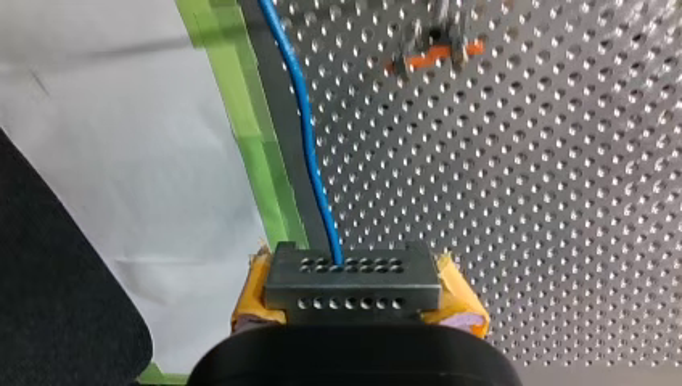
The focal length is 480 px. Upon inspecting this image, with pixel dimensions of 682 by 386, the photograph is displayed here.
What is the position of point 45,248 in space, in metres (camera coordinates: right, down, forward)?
(-0.346, 0.049, 0.567)

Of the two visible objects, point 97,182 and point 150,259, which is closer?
point 97,182

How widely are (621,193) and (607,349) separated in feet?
0.61

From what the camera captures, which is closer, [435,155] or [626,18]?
[626,18]

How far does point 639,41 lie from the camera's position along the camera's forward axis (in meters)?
0.33

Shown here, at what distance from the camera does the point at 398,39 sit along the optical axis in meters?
0.36

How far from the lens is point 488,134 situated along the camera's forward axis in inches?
15.17

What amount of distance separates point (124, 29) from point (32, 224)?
27.9 centimetres

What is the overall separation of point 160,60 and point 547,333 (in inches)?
17.62

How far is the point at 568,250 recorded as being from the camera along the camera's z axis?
1.409 feet

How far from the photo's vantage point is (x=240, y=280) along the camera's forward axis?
0.55 metres

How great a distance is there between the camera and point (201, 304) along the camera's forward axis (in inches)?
23.38

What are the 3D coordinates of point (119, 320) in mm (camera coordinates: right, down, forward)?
(-297, 152, 648)

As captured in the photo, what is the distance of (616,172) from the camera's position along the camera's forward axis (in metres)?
0.38

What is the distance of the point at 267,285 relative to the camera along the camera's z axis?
110 mm

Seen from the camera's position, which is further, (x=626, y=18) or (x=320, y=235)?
(x=320, y=235)

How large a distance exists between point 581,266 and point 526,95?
175mm

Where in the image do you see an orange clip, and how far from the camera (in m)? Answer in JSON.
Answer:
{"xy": [430, 52], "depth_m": 0.360}
